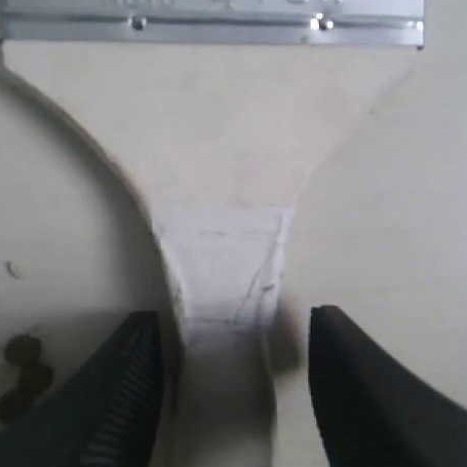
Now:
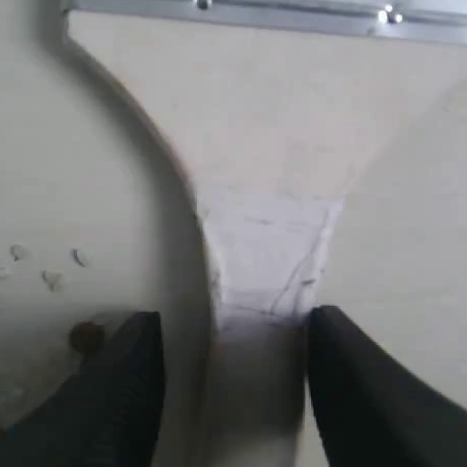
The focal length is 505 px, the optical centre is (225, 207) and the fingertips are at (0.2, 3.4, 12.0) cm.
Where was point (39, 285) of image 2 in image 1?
out of view
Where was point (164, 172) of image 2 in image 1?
[111, 185]
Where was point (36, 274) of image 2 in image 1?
out of view
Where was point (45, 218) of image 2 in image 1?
out of view
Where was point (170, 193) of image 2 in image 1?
[119, 205]
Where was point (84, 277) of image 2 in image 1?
[20, 289]
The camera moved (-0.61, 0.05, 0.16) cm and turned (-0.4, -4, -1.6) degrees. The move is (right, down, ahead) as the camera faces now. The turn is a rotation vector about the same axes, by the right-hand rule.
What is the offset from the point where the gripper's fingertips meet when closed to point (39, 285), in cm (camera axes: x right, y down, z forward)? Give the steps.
Same point in image 1: out of view, so can't triangulate
Estimated depth ≈ 11.2 cm
Right of the camera = (x − centre x) × depth ÷ focal length = (39 − 225) × 11.2 ÷ 505 = -4.1 cm
Down from the camera = (y − centre y) × depth ÷ focal length = (285 − 207) × 11.2 ÷ 505 = 1.7 cm
From the fingertips = (right, down, depth) − fingertips = (-4.1, 1.7, 11.2) − (0.2, 3.4, 12.0) = (-4.3, -1.7, -0.8) cm
Is that point where the fingertips would close? maybe
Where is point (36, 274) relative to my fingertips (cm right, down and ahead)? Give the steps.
Same point in image 1: out of view, so can't triangulate
Estimated depth ≈ 11.2 cm
Right of the camera = (x − centre x) × depth ÷ focal length = (36 − 225) × 11.2 ÷ 505 = -4.2 cm
Down from the camera = (y − centre y) × depth ÷ focal length = (274 − 207) × 11.2 ÷ 505 = 1.5 cm
From the fingertips = (right, down, depth) − fingertips = (-4.2, 1.5, 11.2) − (0.2, 3.4, 12.0) = (-4.4, -1.9, -0.8) cm
Is that point where the fingertips would close? no
